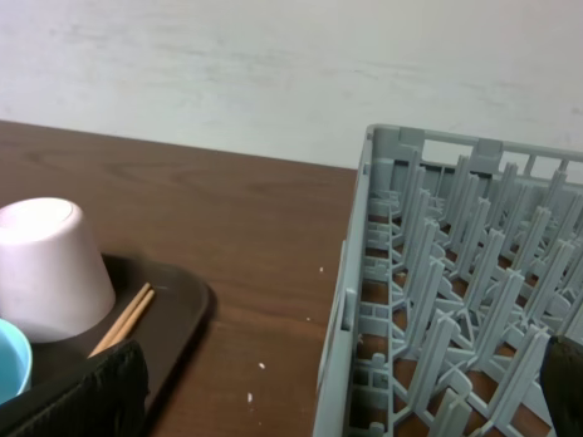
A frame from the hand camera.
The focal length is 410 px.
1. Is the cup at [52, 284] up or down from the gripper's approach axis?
down
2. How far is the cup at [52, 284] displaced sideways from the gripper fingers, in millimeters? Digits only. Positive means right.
-189
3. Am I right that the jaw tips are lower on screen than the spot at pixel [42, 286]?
yes
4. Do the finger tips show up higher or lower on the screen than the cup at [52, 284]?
lower
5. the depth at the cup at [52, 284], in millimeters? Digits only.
269
